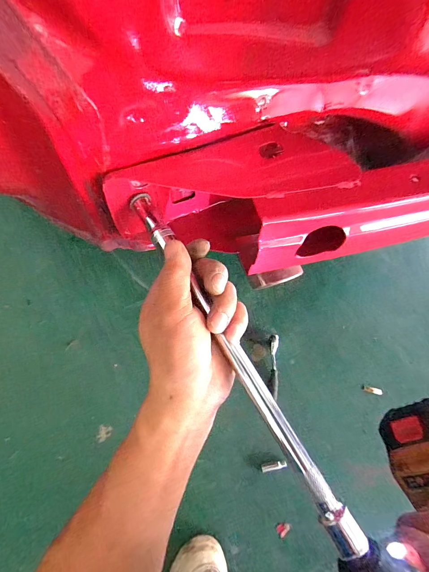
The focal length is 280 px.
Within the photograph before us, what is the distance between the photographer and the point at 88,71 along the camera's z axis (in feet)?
0.557

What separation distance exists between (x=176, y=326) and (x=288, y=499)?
52.7 cm

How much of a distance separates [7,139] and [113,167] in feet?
0.254

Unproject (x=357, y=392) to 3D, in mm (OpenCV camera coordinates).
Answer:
(324, 242, 625)

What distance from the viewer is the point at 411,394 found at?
635 millimetres

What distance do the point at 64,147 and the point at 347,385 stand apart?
26.92 inches

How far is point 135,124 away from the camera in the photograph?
8.13 inches

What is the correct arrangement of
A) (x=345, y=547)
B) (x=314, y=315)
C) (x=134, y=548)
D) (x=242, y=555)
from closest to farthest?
(x=345, y=547)
(x=134, y=548)
(x=242, y=555)
(x=314, y=315)

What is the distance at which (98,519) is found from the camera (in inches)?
7.96

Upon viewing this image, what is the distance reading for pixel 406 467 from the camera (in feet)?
0.894

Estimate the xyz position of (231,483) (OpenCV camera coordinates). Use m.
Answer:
(0.033, 0.388, 0.542)

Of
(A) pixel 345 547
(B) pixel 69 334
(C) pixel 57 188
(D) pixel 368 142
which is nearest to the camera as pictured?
(A) pixel 345 547

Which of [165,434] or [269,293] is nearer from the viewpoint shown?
[165,434]

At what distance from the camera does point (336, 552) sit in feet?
1.537

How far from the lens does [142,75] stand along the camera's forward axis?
18.4cm

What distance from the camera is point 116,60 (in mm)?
171

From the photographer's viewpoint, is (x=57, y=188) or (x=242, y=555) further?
(x=242, y=555)

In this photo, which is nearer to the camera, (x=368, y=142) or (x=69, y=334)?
(x=368, y=142)

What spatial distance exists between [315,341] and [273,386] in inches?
6.30

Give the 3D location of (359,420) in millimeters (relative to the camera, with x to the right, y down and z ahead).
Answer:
(311, 290, 592)

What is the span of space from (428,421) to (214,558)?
423mm

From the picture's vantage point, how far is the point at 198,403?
19.8 cm

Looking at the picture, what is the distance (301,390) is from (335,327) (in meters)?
0.181
